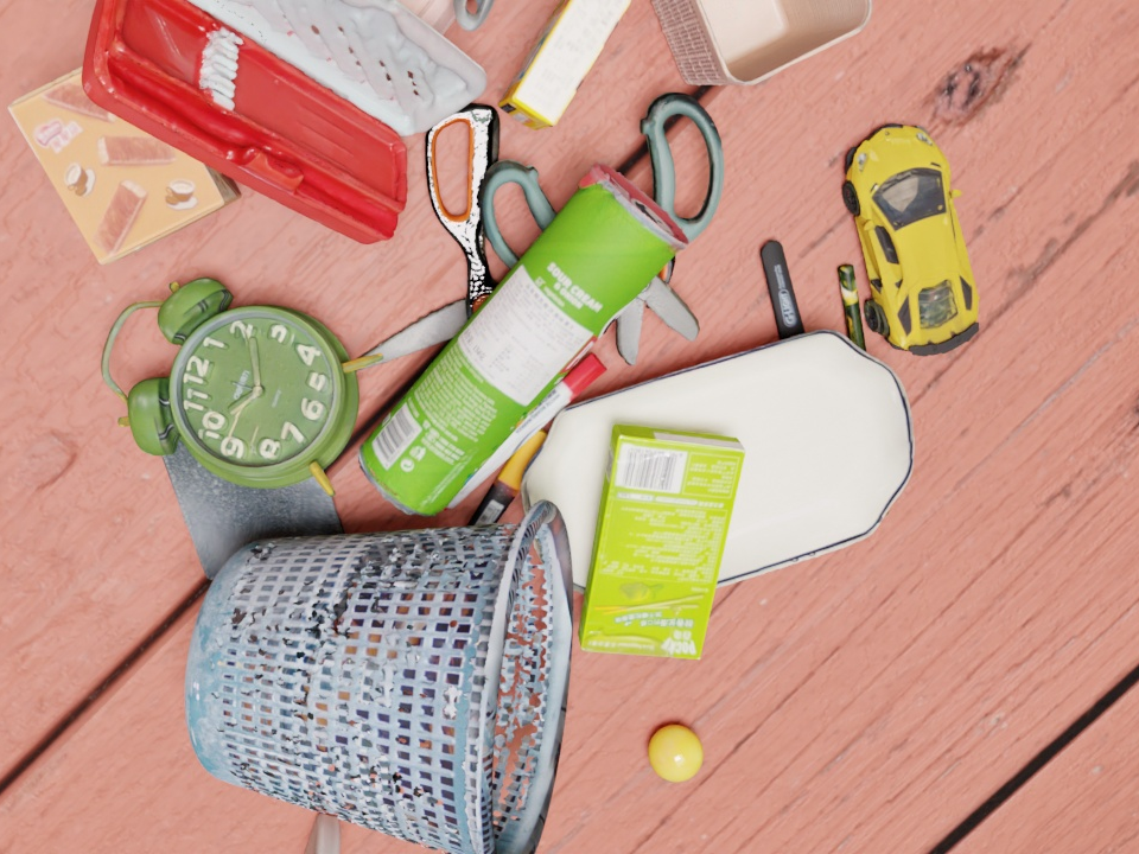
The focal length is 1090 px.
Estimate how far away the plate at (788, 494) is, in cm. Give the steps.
Opposite edges: (531, 504), (900, 385)
Physical size parallel to the image plane ≈ 26.3 cm
Size in the image = √((900 − 531)² + (504 − 385)²) = 388 px
Distance from the camera = focal length × physical size / size in the image = 1090 × 26.3 / 388 = 73.9 cm
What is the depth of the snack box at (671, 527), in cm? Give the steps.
Opposite edges: (681, 431), (643, 656)
Physical size parallel to the image plane ≈ 15.1 cm
Size in the image = √((681 − 643)² + (656 − 431)²) = 228 px
Distance from the camera = focal length × physical size / size in the image = 1090 × 15.1 / 228 = 72.2 cm
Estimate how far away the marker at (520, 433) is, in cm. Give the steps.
Opposite edges: (447, 505), (601, 362)
Physical size parallel to the image plane ≈ 13.9 cm
Size in the image = √((601 − 447)² + (505 − 362)²) = 210 px
Distance from the camera = focal length × physical size / size in the image = 1090 × 13.9 / 210 = 72.1 cm
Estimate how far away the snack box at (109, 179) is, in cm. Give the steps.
Opposite edges: (75, 69), (172, 232)
Physical size parallel to the image plane ≈ 10.8 cm
Size in the image = √((172 − 75)² + (232 − 69)²) = 190 px
Distance from the camera = focal length × physical size / size in the image = 1090 × 10.8 / 190 = 62.0 cm
